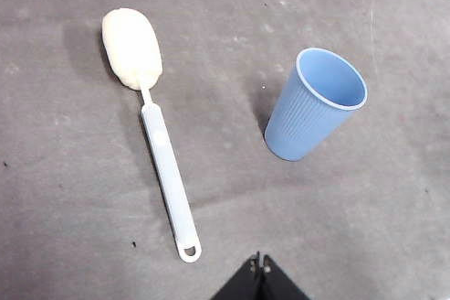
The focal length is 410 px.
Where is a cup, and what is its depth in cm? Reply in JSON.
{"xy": [316, 104], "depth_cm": 39.6}
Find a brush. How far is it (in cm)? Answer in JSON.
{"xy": [157, 140], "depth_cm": 39.5}
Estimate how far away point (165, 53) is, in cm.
49.6
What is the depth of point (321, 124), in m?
0.418
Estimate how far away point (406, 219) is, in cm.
51.1
